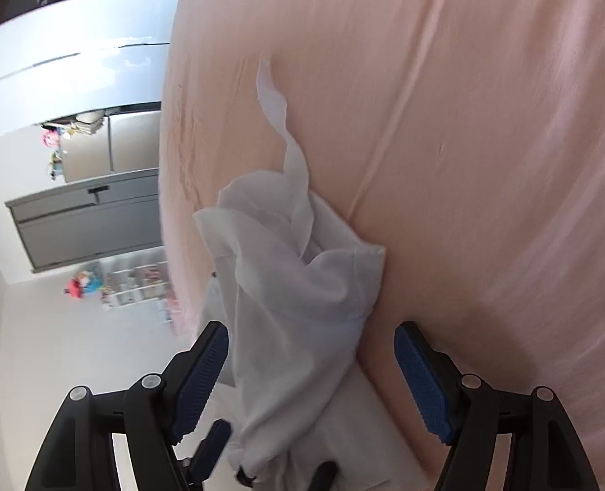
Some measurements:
Q1. what is distance of point (437, 103) to the camera
A1. 0.3 feet

Q2. Figure out whether point (139, 371) or point (132, 227) is nearer the camera.
A2. Point (139, 371)

Q3. So how far away from us is point (420, 323) in this picture?
A3. 0.4 feet

Q4. How far does point (93, 292) lie from the point of view of this shot?
A4. 7.1 feet

Q5. depth from camera for point (139, 84)
A5. 4.3 feet

